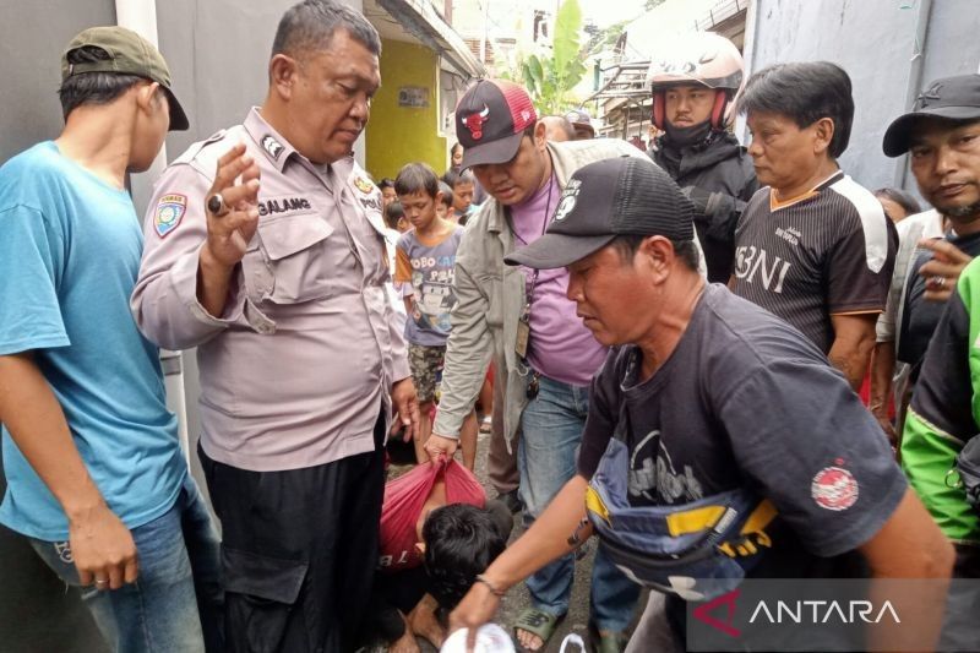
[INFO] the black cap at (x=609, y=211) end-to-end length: 0.9 feet
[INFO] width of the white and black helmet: 0.9 feet
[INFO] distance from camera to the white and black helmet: 6.9 feet
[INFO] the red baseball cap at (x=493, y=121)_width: 0.6 feet
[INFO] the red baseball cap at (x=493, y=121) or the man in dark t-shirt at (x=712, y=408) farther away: the red baseball cap
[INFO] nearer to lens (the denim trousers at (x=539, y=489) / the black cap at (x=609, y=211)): the black cap
